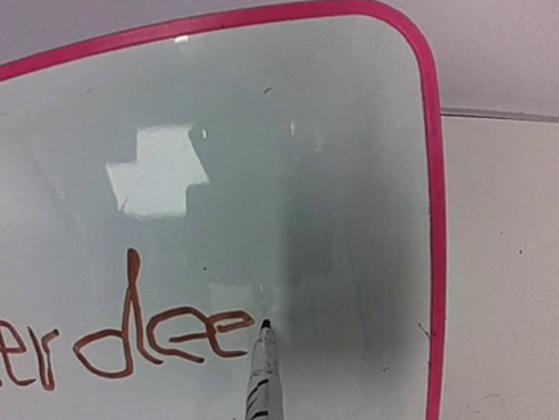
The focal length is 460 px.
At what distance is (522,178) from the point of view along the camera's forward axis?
1.335ft

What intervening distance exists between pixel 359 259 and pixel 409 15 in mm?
373

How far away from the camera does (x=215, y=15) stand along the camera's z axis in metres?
0.134

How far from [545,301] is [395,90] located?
275 millimetres

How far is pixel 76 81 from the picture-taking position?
0.446 ft

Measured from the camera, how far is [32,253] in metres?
0.150

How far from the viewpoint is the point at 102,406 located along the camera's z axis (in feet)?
0.546

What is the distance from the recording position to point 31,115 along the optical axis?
138 millimetres

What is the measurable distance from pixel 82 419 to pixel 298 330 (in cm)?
10.2

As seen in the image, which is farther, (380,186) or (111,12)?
(111,12)

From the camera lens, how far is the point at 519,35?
430 mm

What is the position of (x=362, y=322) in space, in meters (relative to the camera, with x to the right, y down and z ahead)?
(0.031, 0.041, 0.162)

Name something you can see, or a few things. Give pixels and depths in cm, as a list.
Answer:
- marker [260, 386]: 11.9 cm

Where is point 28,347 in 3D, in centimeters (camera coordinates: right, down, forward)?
(-10.1, 5.5, 15.9)

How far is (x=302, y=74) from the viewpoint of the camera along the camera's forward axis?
0.458 feet

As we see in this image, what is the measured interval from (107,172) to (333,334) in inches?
3.86

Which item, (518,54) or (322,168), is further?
(518,54)

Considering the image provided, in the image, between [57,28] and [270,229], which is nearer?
[270,229]
